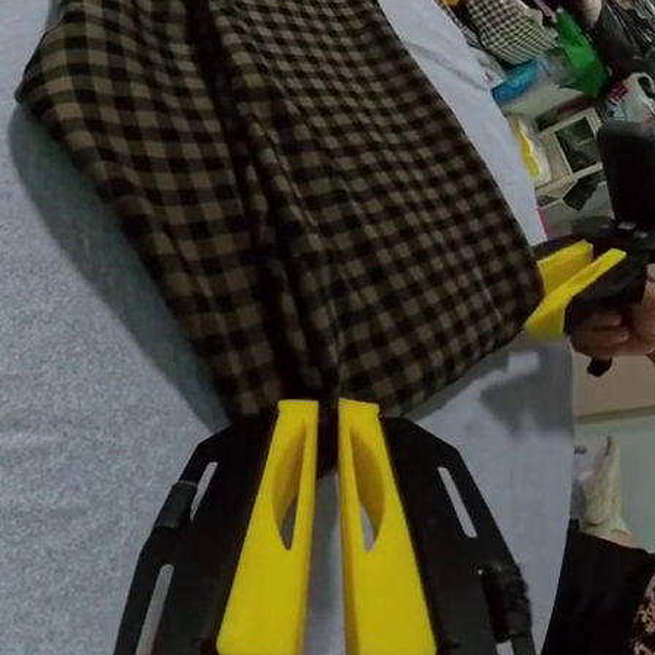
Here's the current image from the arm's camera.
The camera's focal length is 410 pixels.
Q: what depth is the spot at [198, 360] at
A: 7.2 in
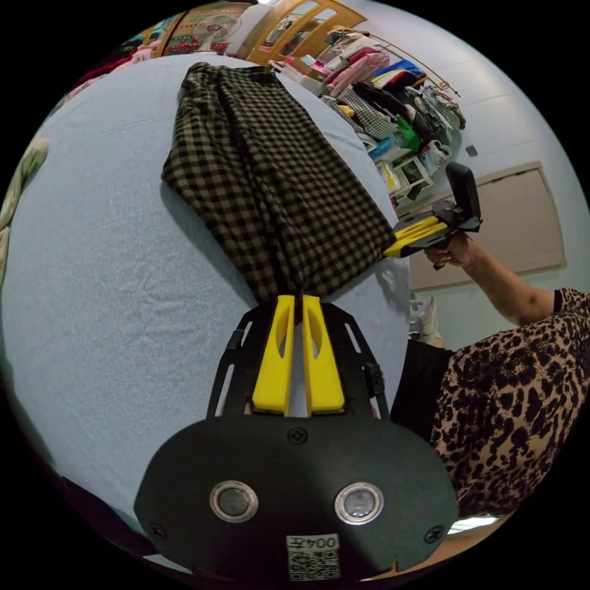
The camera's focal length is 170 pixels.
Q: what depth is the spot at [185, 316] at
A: 6.2 in
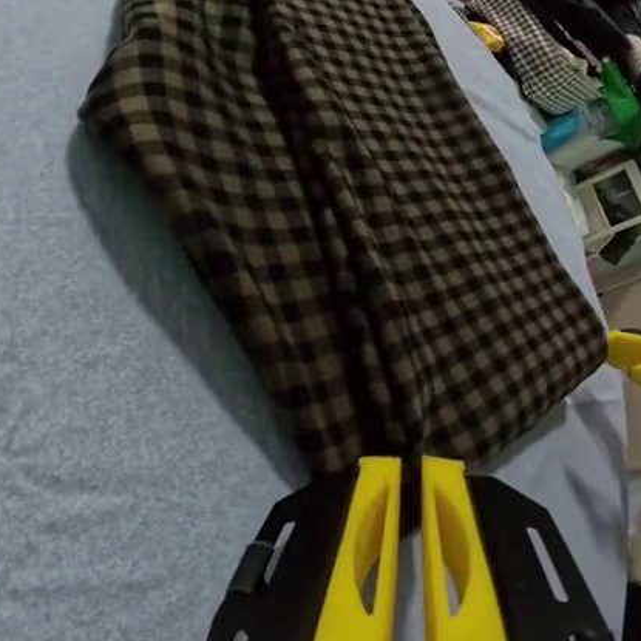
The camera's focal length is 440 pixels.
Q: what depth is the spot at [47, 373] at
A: 5.5 in
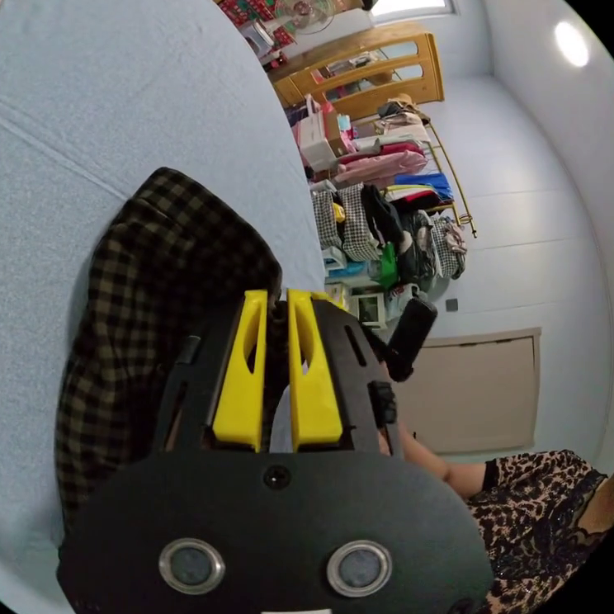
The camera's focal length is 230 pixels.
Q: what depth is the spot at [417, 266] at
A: 71.2 in
